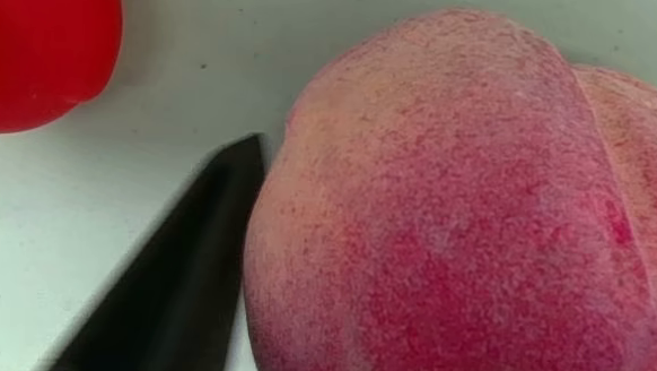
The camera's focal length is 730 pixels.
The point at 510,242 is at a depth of 6.4 cm.
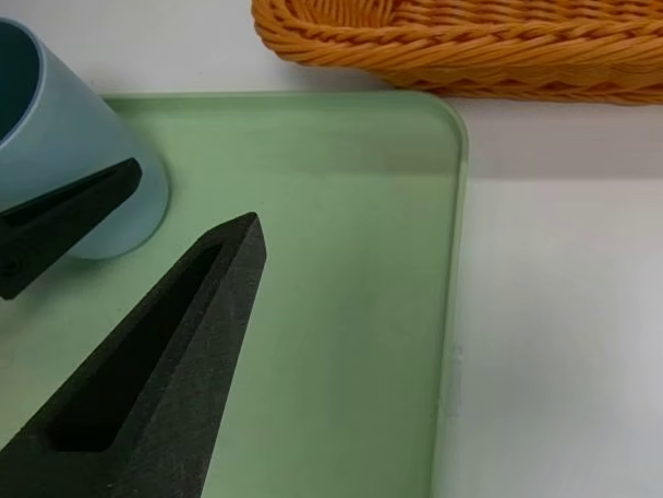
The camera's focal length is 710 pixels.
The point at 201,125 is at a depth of 40.7 cm.
